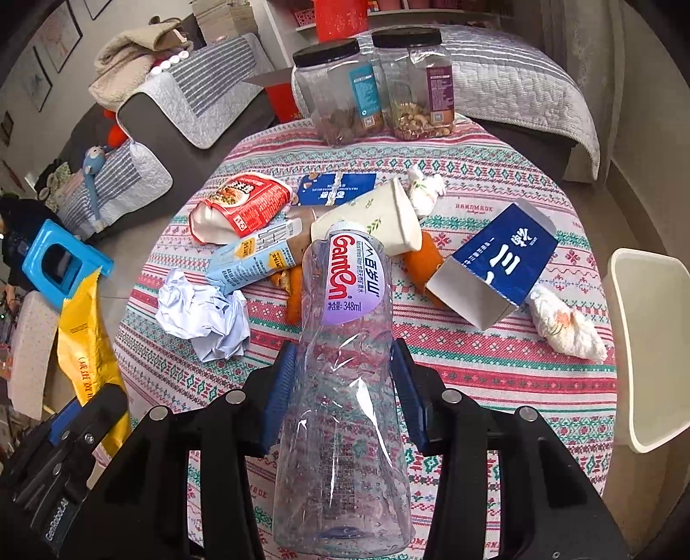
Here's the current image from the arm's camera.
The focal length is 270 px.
**Question:** Estimate how far from the lens point <377, 493> is.
**Answer:** Judging by eye, point <377, 493> is 6.5 centimetres from the camera.

**Question:** So how much further back is point <151, 272> than point <457, 292>, then?
**Answer:** The range offset of point <151, 272> beyond point <457, 292> is 16.5 centimetres.

**Question:** For this image, is point <445, 222> less than 43 centimetres away from the camera? Return a boolean.
**Answer:** true

**Question:** Which has the lower depth value, point <478, 191> or point <233, 73>?
**Answer:** From the camera's viewpoint, the closer of point <478, 191> and point <233, 73> is point <478, 191>.

**Question:** Along the viewing direction, how far away is point <489, 137>?
**Answer:** The scene depth at point <489, 137> is 29.0 centimetres.

